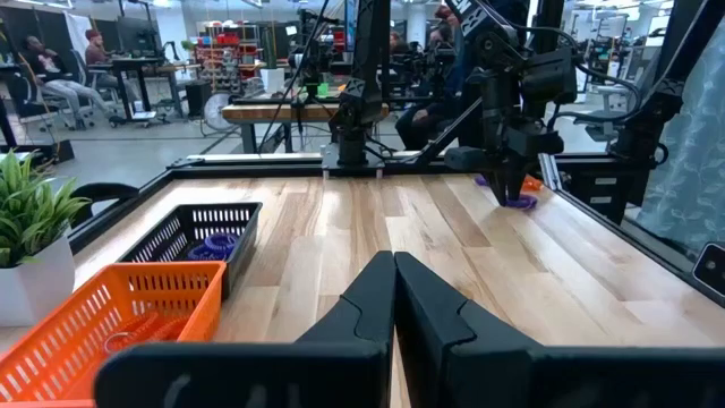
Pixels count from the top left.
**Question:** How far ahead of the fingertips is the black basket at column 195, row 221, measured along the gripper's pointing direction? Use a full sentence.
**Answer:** Counting only the direction the gripper points, the black basket is ahead of the jaw tips by 13.9 inches.

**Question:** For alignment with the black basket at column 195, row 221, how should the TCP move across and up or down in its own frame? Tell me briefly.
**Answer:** Shift 9.4 inches to the left and 5.0 inches down.

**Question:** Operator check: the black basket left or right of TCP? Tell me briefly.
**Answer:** The black basket is positioned to the gripper's left.

